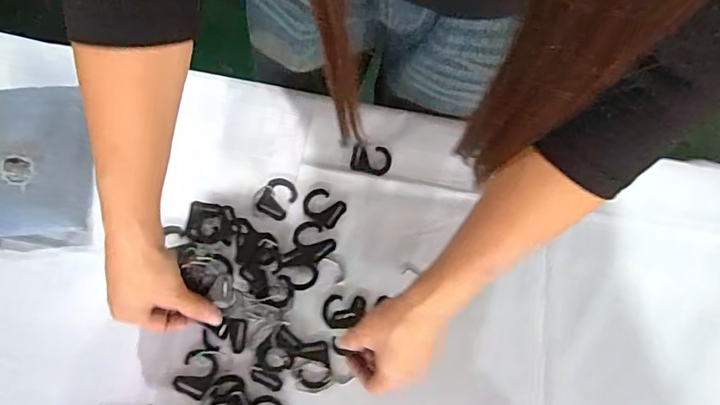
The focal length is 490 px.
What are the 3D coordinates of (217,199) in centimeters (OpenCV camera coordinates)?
(-15.1, -0.2, 51.1)

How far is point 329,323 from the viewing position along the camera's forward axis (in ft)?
1.577

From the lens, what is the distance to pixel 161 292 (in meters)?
0.363

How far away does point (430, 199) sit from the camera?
0.538m

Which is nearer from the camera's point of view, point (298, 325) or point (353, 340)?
point (353, 340)

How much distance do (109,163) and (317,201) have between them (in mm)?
238

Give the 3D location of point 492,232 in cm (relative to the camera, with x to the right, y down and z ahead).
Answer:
(8.4, 2.0, 31.5)

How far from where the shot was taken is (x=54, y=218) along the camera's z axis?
18.51 inches

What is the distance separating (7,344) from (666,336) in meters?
0.655

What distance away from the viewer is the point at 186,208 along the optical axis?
50.1 cm

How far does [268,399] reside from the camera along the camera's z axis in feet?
1.481

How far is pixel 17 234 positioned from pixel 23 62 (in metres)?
0.212

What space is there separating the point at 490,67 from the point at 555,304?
247 millimetres

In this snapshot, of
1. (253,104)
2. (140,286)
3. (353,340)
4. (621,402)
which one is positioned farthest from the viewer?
(253,104)

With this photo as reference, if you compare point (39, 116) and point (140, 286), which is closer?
point (140, 286)

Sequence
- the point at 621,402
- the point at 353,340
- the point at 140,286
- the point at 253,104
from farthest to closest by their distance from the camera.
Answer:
the point at 253,104, the point at 621,402, the point at 353,340, the point at 140,286

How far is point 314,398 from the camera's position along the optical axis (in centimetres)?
45.6

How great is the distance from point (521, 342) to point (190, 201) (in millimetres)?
369

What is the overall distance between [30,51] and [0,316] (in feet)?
0.981

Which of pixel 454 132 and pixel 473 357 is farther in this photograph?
pixel 454 132

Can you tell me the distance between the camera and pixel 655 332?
498 mm

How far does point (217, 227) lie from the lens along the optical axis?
0.502 m

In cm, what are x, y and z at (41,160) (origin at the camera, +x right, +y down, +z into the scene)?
(-32.0, -4.1, 48.1)
